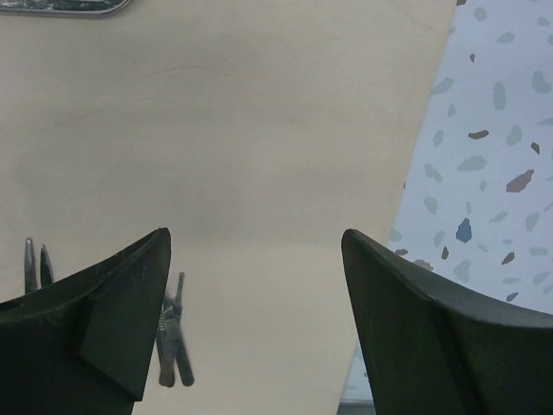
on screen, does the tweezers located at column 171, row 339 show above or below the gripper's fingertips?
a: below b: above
a: below
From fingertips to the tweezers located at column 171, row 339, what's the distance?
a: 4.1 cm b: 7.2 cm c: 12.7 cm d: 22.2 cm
d: 22.2 cm
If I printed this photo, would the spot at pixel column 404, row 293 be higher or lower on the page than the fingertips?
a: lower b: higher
a: lower
